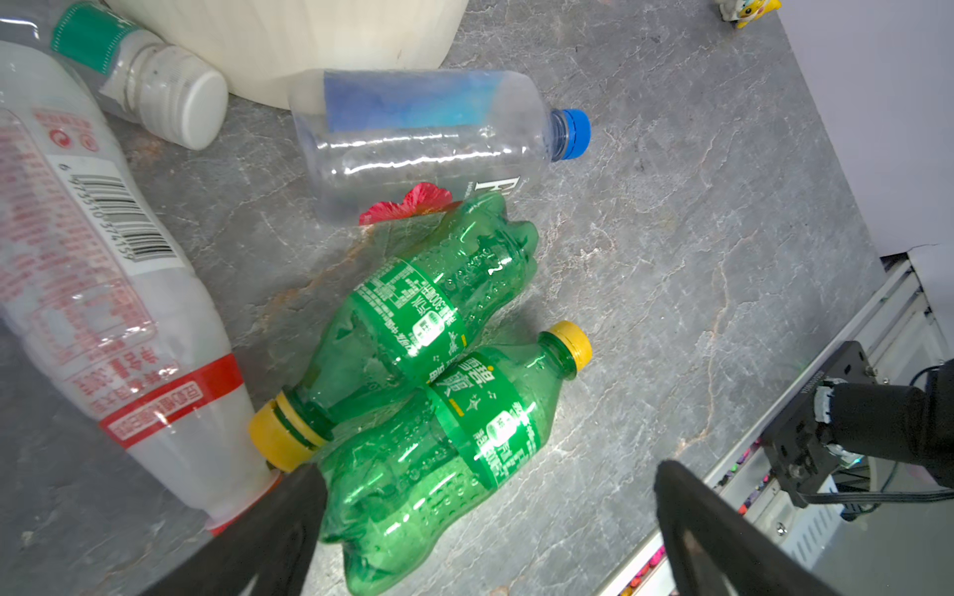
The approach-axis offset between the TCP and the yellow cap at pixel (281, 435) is 40 mm.
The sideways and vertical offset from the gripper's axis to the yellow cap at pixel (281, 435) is 83 mm to the left and 25 mm down.
